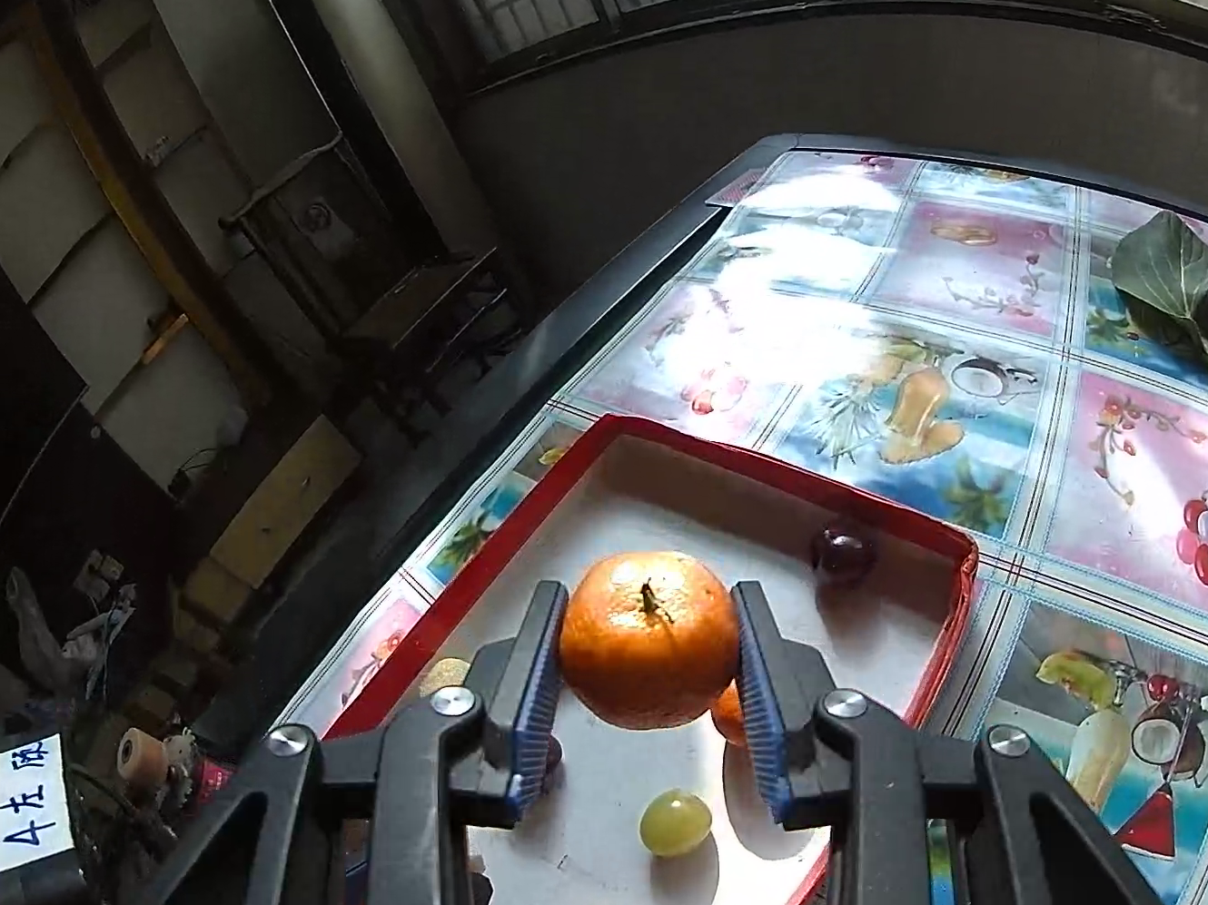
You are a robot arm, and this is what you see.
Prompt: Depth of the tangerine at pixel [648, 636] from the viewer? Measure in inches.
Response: approx. 3.9 in

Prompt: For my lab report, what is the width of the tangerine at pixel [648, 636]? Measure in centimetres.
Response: approx. 3.4 cm

